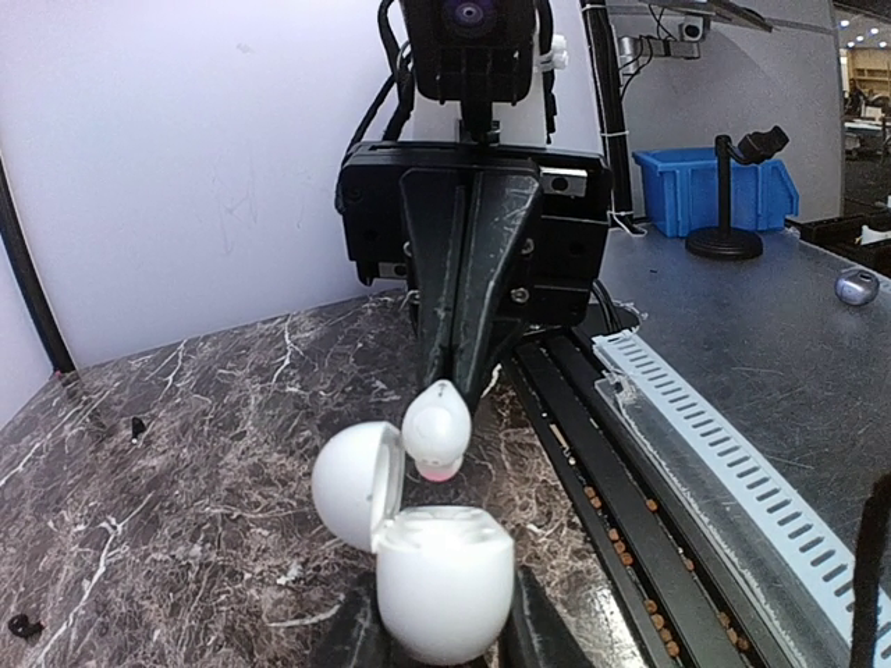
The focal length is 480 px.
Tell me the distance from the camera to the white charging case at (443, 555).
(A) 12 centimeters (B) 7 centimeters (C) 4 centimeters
B
